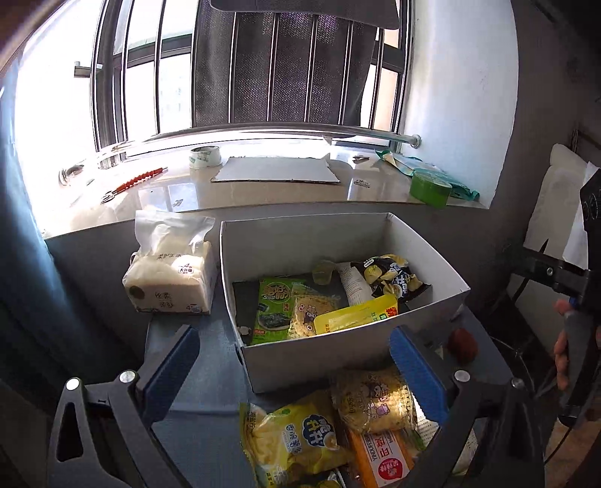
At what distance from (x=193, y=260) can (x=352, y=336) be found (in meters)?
0.235

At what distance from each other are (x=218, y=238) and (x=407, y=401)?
0.350m

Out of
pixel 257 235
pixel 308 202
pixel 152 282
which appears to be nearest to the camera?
pixel 152 282

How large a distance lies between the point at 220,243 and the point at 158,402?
22.5cm

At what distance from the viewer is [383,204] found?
0.428 metres

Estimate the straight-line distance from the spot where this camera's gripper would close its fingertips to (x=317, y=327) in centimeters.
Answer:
16.6

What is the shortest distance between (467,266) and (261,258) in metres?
0.713

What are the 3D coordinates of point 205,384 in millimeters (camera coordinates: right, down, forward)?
(-113, 155, 241)

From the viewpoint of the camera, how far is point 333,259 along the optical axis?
0.407m

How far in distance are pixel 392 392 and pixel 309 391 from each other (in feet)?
0.329

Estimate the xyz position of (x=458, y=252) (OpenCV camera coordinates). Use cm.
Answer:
(50.5, -2.3, 58.9)

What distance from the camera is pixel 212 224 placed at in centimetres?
33.4

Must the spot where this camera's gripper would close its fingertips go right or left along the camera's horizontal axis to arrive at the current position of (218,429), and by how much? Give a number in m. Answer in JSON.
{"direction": "left", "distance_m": 0.088}

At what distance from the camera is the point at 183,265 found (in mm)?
295

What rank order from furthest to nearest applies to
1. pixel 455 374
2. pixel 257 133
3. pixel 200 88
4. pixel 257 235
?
pixel 257 133
pixel 200 88
pixel 257 235
pixel 455 374

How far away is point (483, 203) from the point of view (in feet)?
1.762

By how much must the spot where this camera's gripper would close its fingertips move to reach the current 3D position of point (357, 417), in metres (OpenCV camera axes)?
(0.062, 0.125, 0.059)

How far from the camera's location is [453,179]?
60.3 cm

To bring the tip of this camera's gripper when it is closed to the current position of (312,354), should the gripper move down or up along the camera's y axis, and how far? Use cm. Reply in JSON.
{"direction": "down", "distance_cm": 5.1}

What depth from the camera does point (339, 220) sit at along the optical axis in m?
0.364

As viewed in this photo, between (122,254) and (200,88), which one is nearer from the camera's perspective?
(122,254)

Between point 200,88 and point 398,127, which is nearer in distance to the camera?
point 200,88

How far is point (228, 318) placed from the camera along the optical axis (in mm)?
328

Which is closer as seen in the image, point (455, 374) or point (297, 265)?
point (455, 374)

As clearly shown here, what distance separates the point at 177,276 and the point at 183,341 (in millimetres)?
226

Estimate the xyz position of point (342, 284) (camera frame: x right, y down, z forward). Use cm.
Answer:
(7.9, 4.2, 39.0)

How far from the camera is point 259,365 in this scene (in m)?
0.189
